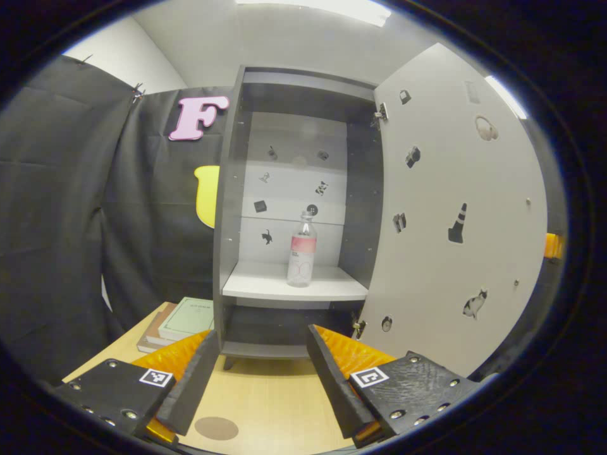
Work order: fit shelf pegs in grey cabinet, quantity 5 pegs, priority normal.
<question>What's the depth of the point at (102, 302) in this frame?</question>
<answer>0.566 metres.</answer>
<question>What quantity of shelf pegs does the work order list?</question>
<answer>5 pegs</answer>
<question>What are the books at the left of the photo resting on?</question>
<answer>The books are resting on the light wooden table.</answer>
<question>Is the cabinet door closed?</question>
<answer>No, the cabinet door is wide open.</answer>
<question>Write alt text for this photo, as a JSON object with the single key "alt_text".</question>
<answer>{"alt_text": "Fisheye view past two gripper fingers of an open grey cabinet with a clear plastic bottle on its white shelf"}</answer>
